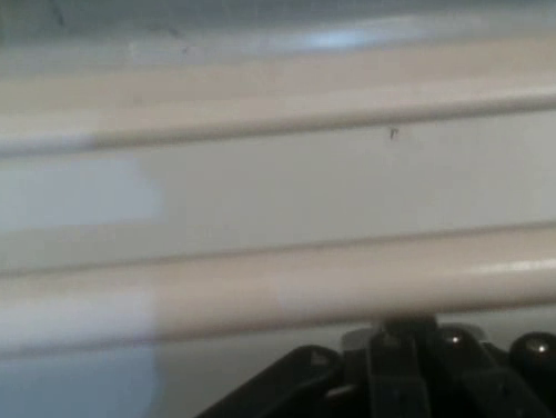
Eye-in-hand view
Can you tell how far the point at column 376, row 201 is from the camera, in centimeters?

30.7 centimeters

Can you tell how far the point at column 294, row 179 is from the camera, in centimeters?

31.2 centimeters

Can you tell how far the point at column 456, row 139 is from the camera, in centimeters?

32.1 centimeters

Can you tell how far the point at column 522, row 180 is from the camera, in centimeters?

31.0 centimeters

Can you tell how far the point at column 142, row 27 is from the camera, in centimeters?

35.5 centimeters

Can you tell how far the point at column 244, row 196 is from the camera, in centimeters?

30.8 centimeters

